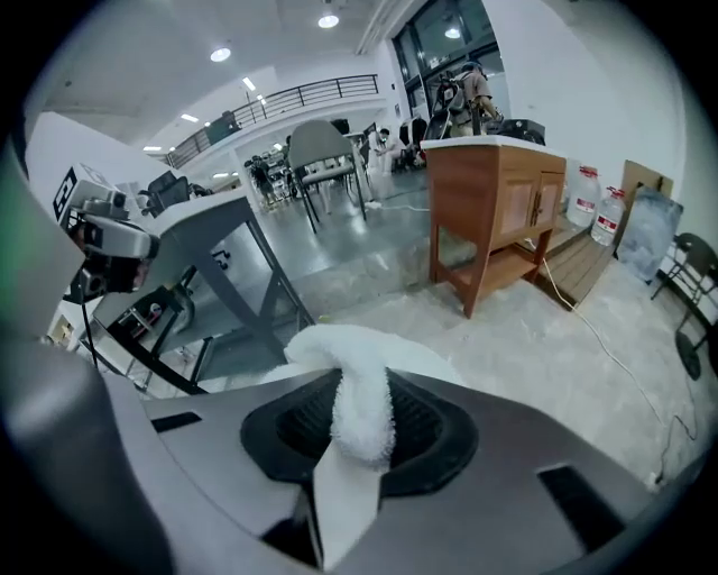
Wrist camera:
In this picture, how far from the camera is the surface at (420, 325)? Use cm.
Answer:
Somewhere near 83 centimetres.
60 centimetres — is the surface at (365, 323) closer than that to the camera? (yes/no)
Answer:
no
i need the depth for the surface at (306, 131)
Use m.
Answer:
0.84 metres.
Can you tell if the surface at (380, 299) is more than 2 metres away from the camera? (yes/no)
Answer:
no
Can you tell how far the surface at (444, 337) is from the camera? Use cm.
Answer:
It's about 74 centimetres away.
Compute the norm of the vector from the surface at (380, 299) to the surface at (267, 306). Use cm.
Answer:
Estimated: 68 centimetres.
